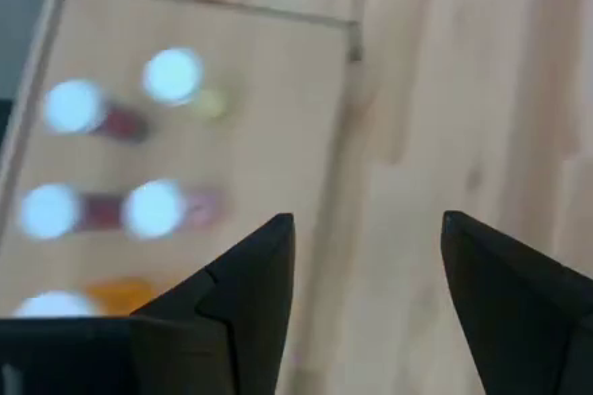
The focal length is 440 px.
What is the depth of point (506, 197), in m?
0.300
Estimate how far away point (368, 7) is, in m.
0.323
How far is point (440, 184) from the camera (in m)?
0.304
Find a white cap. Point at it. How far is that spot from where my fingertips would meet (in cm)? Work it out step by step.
Where the fingertips would meet: at (368, 233), depth ≈ 11.0 cm
White cap: at (76, 109), depth ≈ 21.5 cm
Ahead = object depth − fingertip depth = 21.5 − 11.0 = 10.5 cm
Right of the fingertips ≈ -13.4 cm
Down from the fingertips ≈ -4.2 cm
Total distance = √(ahead² + right² + down²) = √(10.5² + (-13.4)² + (-4.2)²) = 17.5 cm
